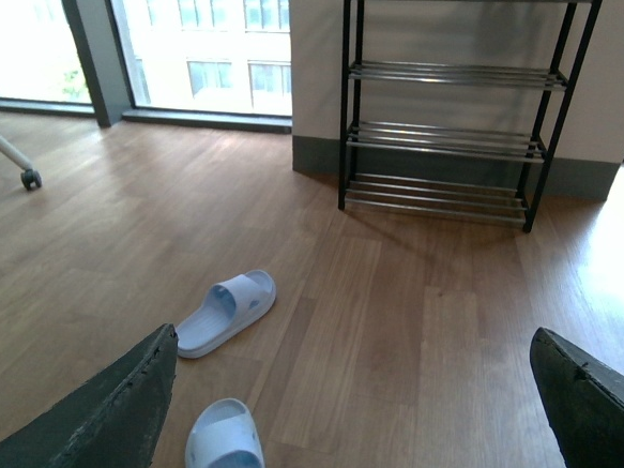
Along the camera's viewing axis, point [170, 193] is 1.30 m out.
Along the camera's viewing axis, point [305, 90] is 1.35 m out.
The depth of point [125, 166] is 1.48 m.
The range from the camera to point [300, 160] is 1.47 m.
